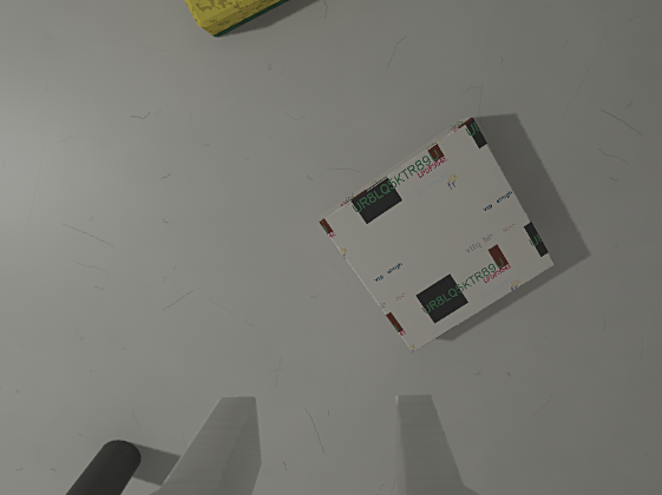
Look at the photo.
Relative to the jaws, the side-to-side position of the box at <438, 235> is 0.046 m right.
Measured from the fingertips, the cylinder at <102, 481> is 0.222 m away.
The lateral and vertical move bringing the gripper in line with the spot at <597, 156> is 0.136 m right and 0.054 m up.
